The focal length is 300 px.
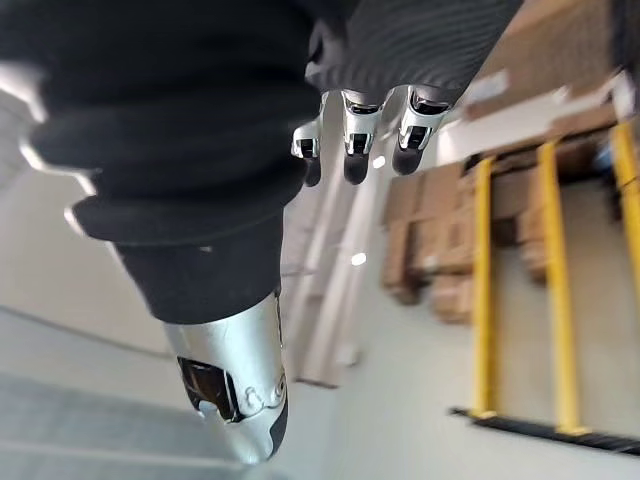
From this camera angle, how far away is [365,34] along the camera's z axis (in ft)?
0.242

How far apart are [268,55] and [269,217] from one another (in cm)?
2.9

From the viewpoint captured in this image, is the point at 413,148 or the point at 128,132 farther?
the point at 413,148

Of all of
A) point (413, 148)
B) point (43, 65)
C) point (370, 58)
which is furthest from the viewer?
point (413, 148)

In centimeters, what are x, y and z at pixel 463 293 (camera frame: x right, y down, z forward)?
(81.7, 22.6, 166.0)

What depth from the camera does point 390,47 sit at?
7.7cm

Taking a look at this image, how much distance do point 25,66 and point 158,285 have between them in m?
0.043

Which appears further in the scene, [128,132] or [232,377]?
[232,377]

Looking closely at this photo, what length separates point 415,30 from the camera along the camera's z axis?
0.238 feet

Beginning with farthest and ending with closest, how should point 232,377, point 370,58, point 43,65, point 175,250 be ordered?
point 232,377 → point 370,58 → point 175,250 → point 43,65

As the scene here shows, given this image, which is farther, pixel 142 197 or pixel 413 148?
pixel 413 148

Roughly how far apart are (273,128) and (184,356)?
8.9cm

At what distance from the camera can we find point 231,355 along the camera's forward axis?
0.106 meters

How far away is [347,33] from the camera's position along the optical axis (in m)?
0.067

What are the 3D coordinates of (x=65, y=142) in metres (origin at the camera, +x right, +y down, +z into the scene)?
(-0.037, -0.016, 0.045)

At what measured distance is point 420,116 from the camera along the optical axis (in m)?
0.173

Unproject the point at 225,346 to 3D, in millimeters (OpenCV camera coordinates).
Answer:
(-30, 32, 104)

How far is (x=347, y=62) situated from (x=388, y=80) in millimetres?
16

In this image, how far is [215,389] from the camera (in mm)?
113

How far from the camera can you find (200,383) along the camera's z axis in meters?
0.112

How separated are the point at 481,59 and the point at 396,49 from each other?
30mm

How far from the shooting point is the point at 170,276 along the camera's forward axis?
65 mm
